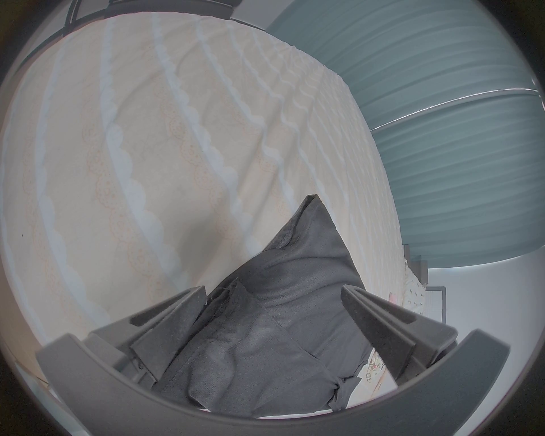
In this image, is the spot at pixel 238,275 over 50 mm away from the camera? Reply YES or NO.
YES
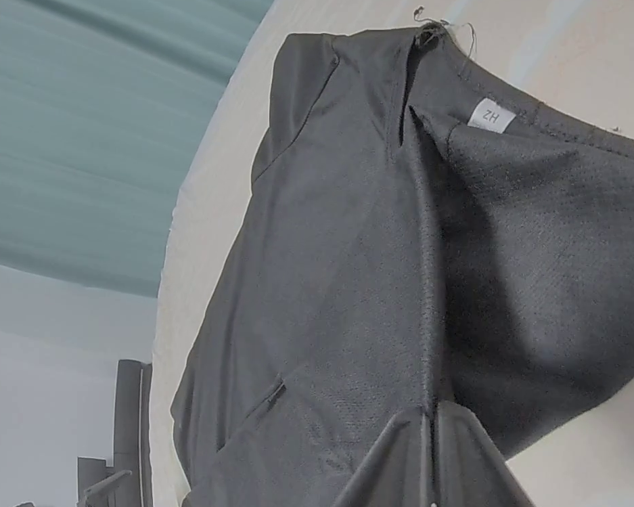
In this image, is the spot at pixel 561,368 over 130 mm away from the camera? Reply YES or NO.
NO
